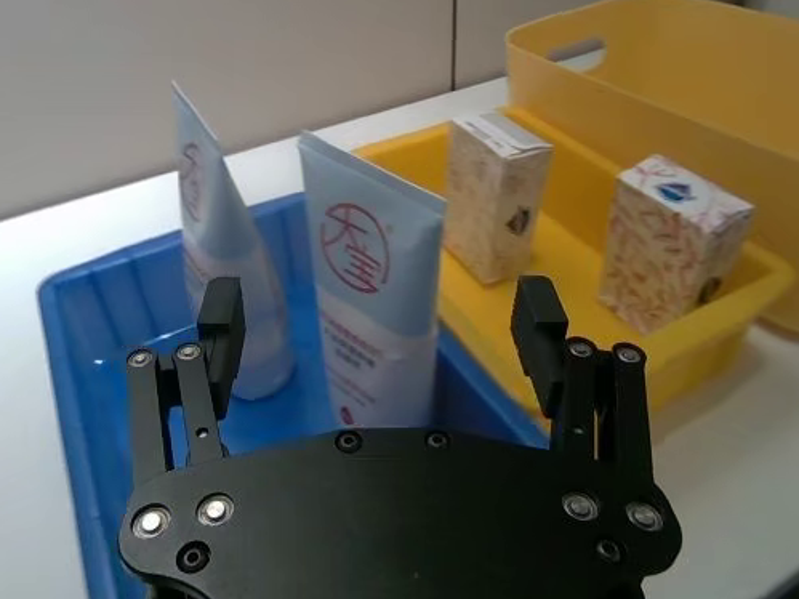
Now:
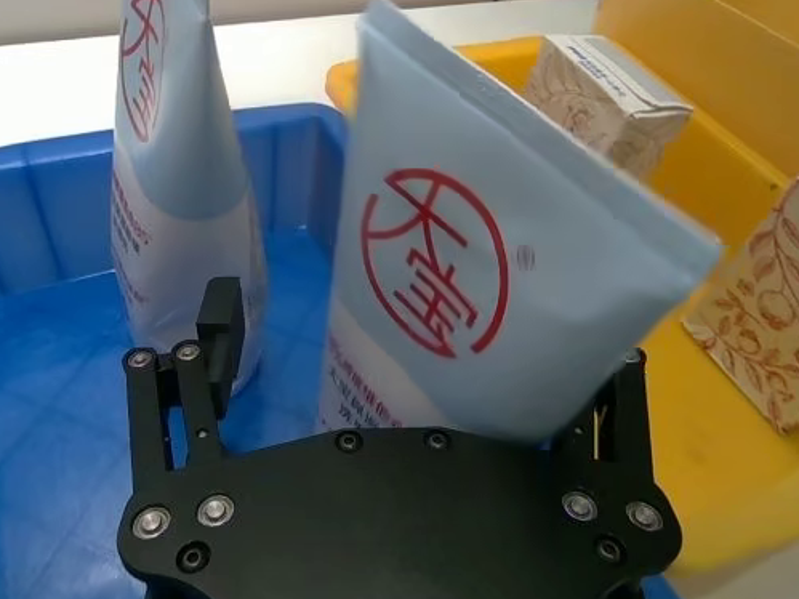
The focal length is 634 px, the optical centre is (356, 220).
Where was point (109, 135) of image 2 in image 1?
[179, 232]
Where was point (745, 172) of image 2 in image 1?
[612, 181]
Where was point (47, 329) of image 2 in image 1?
hidden
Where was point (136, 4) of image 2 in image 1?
[186, 152]
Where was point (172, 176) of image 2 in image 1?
[215, 237]
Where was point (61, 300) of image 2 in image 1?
[159, 349]
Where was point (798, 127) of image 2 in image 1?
[633, 144]
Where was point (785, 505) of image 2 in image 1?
hidden
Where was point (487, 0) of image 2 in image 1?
[446, 92]
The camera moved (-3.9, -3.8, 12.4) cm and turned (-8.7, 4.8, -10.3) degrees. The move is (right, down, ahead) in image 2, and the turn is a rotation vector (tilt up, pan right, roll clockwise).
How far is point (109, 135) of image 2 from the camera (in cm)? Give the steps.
Match in image 1: (179, 232)
Lens distortion: small
Without the rotation = (179, 232) rotated by (8.7, -4.8, 10.3) degrees = (127, 96)
Shift in y = 96 - 135 = -39 px
Pixels from centre = 96 - 220 = -124 px
Depth = (focal length * move down - pixels from centre * move ahead) / shift = (634 * (-3.8) - (-124) * 12.4) / (-39) = (-2409.2 - (-1537.6)) / (-39) = -871.6 / (-39) = 22.3 cm
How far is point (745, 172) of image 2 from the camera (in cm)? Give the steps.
Match in image 1: (612, 181)
Lens distortion: small
Without the rotation = (612, 181) rotated by (8.7, -4.8, 10.3) degrees = (567, 127)
Shift in x = 567 - 745 = -178 px
Pixels from centre = 567 - 356 = 211 px
Depth = (focal length * move right - pixels from centre * move ahead) / shift = (634 * (-3.9) - 211 * 12.4) / (-178) = (-2472.6 - 2616.4) / (-178) = -5089 / (-178) = 28.6 cm
